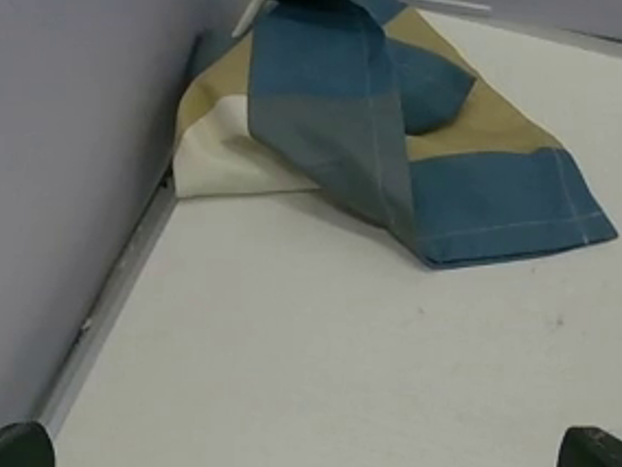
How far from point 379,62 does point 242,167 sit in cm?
12.6

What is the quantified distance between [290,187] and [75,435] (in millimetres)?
236

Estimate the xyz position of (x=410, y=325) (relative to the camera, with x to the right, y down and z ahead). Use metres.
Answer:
(0.067, 0.062, 0.567)

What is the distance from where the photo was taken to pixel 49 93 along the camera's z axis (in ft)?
1.683

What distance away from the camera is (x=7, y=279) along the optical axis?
20.09 inches

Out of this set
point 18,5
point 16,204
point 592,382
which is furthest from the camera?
point 592,382

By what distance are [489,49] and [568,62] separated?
6.7 cm

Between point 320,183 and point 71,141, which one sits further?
point 320,183

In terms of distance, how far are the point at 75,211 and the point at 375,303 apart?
20.8cm

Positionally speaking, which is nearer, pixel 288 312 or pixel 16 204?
pixel 16 204

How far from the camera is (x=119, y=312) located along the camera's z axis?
578 millimetres

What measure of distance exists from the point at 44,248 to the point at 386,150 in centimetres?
23.5

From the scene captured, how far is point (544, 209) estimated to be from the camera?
61.9cm

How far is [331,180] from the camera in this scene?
0.614 metres

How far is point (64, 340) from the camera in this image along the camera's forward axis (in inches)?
23.30

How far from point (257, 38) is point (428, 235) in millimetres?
201

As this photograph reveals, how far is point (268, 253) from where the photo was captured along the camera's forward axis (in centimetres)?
60.6

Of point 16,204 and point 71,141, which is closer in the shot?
point 16,204

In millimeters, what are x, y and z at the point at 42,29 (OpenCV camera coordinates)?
(-147, -110, 491)

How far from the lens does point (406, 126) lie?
2.156 ft

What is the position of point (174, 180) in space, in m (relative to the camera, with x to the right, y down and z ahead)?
(-0.101, -0.037, 0.647)

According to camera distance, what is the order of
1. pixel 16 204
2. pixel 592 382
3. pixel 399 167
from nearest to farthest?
1. pixel 16 204
2. pixel 592 382
3. pixel 399 167

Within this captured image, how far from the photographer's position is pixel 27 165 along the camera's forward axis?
1.657 ft
